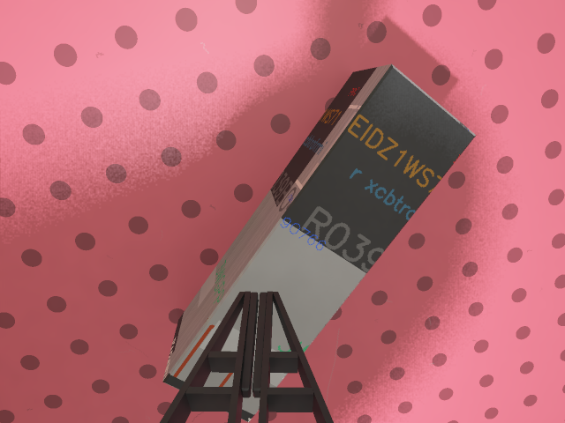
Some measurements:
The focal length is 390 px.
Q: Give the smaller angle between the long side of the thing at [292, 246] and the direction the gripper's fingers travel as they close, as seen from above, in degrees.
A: 54
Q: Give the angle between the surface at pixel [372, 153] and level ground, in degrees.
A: 0
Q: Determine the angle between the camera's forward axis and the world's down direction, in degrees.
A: 18
